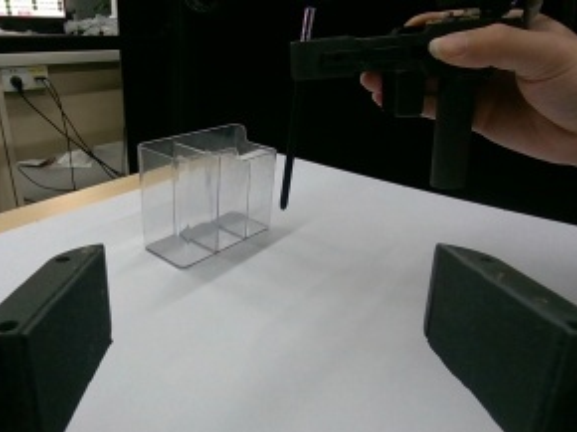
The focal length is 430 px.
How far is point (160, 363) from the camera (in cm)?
28.2
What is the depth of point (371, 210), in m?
0.54
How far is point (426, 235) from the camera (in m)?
0.48
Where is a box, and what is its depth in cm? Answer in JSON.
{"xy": [207, 192], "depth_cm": 37.1}
